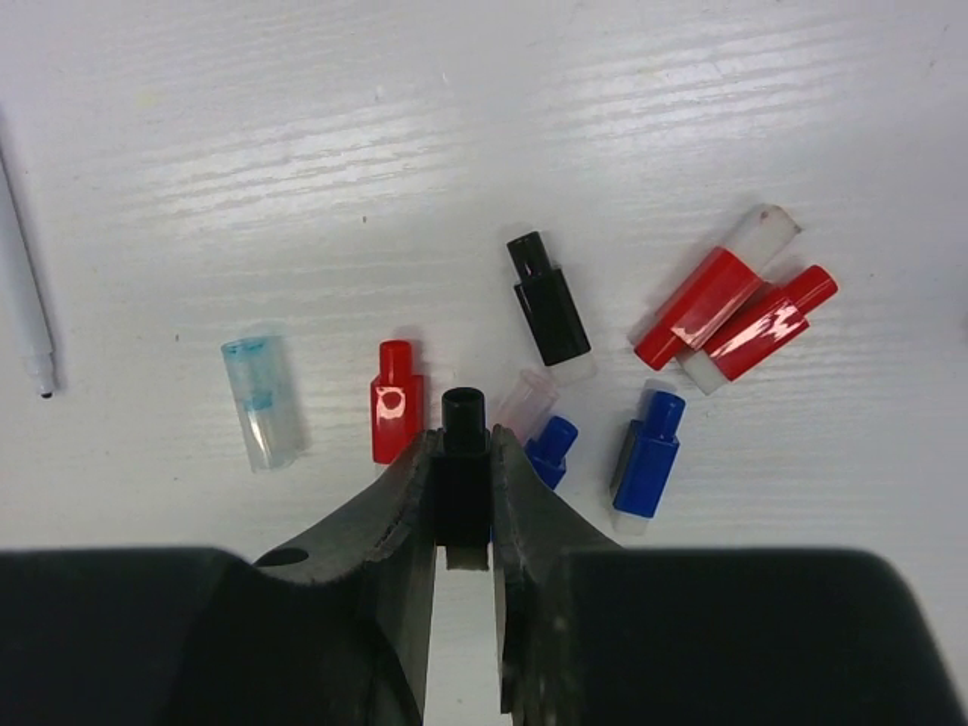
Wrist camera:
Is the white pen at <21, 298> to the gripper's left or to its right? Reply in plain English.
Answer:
To reach the white pen at <21, 298>, the hand has to go left.
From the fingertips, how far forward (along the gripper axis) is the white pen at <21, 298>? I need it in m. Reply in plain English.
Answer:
Along the tool axis, the white pen at <21, 298> sits beyond the tool tip by 0.045 m.
